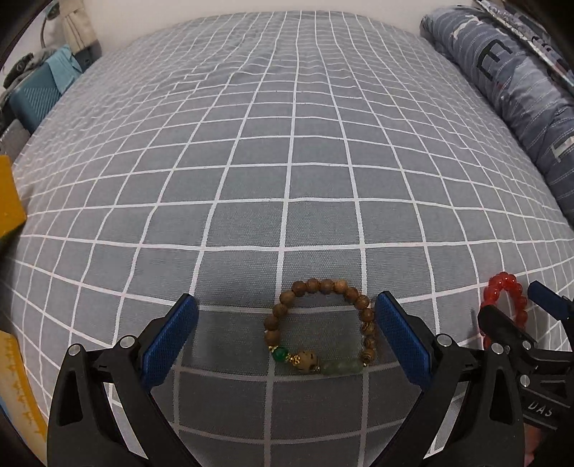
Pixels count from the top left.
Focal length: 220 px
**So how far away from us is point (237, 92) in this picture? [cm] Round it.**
roughly 24 cm

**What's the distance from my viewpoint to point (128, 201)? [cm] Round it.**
roughly 15 cm

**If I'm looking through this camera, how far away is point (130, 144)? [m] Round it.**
roughly 0.19 m

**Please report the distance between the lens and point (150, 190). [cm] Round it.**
roughly 15 cm

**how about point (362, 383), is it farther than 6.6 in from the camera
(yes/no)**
no

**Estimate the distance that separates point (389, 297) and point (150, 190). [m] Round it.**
roughly 0.19 m

